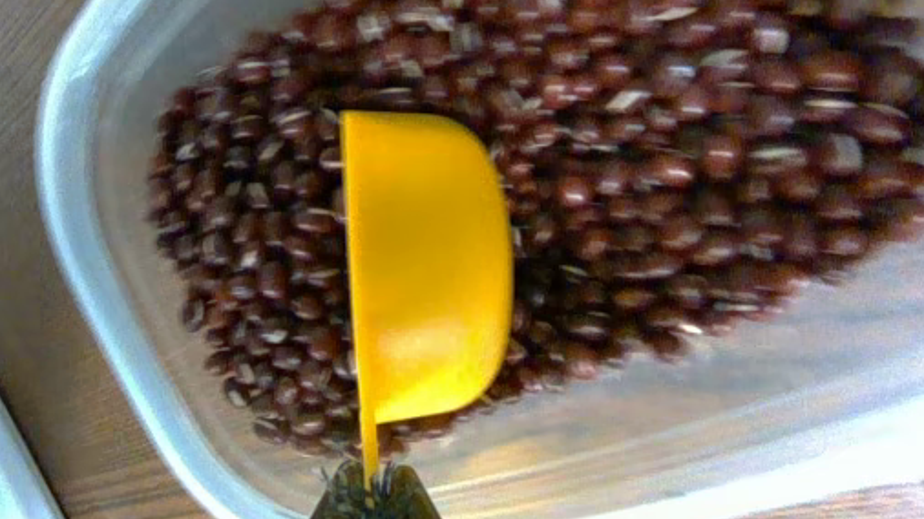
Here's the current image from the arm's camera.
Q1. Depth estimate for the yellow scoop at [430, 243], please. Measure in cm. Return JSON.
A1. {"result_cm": 10.2}

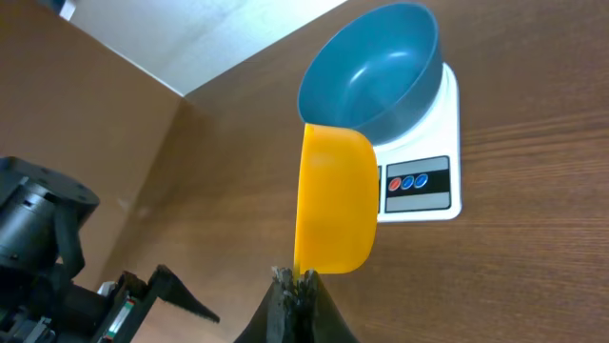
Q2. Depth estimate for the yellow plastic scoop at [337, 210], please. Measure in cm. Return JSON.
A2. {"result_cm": 10.2}

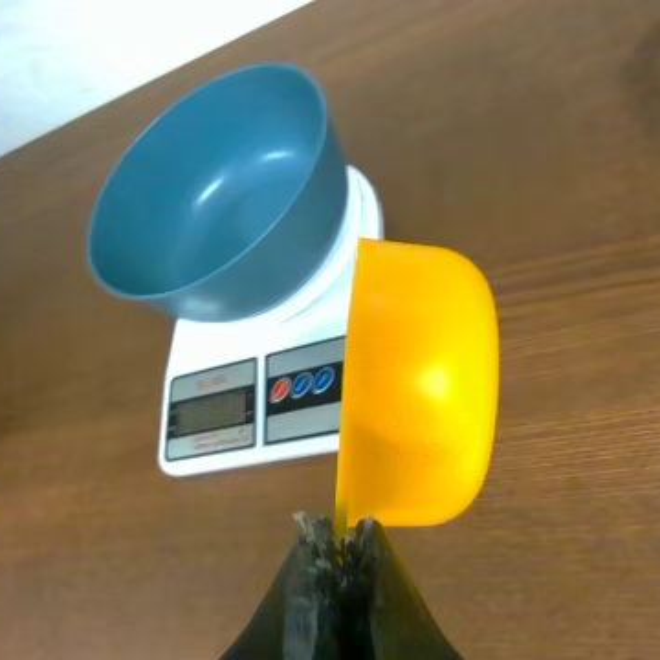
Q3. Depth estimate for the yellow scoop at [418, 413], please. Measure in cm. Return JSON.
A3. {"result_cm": 10.1}

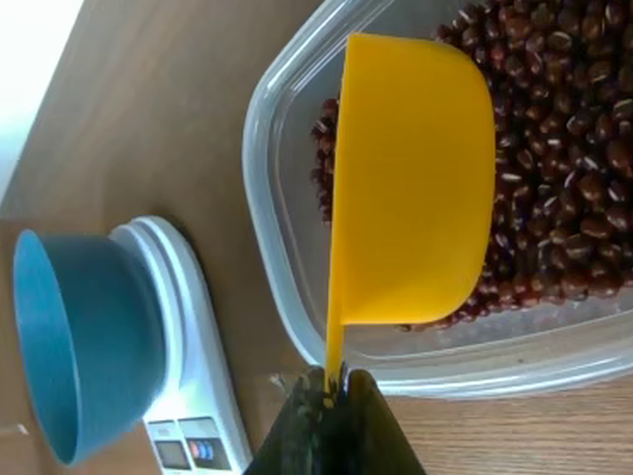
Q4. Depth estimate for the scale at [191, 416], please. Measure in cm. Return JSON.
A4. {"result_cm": 40.4}

